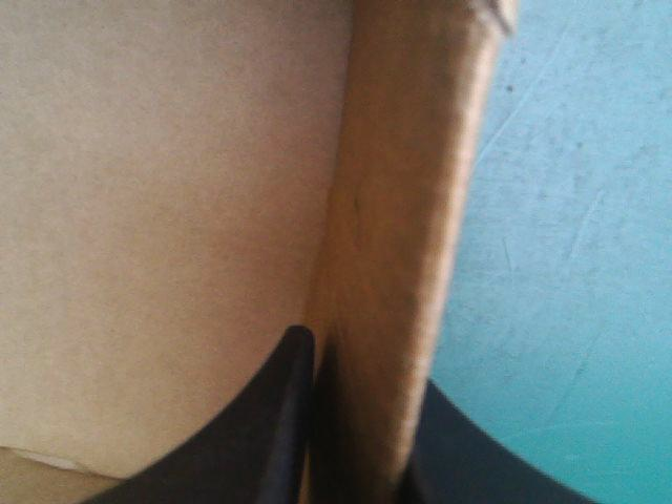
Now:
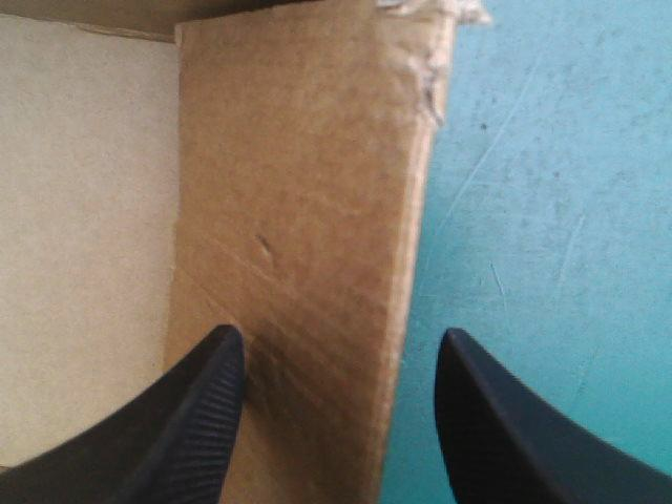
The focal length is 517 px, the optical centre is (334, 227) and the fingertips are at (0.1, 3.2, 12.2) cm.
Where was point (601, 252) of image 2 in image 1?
[615, 229]
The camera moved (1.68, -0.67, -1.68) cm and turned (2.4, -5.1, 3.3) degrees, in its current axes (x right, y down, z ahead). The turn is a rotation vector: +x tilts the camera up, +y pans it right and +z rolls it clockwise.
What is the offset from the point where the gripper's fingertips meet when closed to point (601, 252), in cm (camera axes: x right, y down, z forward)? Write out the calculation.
Same point in image 1: (615, 229)
Lens distortion: small
Without the rotation = (615, 229) rotated by (-2.4, 5.1, -3.3) degrees = (678, 233)
Shift in x = 678 - 601 = 77 px
Pixels from centre = 678 - 334 = 344 px
Depth = (focal length * move right - pixels from centre * move ahead) / shift = (517 * 1.68 - 344 * (-1.68)) / 77 = (868.56 - (-577.92)) / 77 = 1446.48 / 77 = 18.8 cm
Right of the camera = (x - centre x) * depth / focal length = (601 - 334) * 18.8 / 517 = 9.7 cm
Down from the camera = (y - centre y) * depth / focal length = (252 - 227) * 18.8 / 517 = 0.9 cm
From the fingertips = (right, down, depth) - fingertips = (9.7, 0.9, 18.8) - (0.1, 3.2, 12.2) = (9.6, -2.3, 6.6) cm
Would the fingertips close on that exact spot? no
